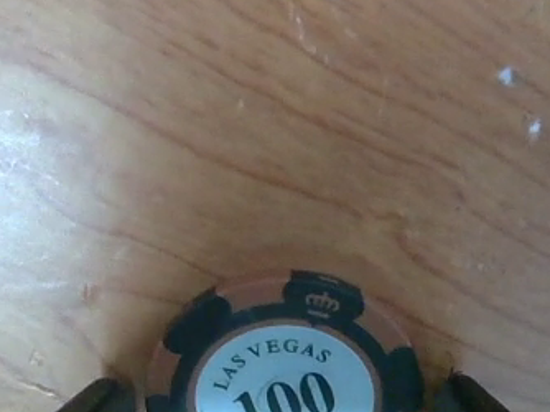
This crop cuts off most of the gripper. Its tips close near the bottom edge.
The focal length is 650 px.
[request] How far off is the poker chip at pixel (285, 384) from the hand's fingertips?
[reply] Approximately 1.0 centimeters
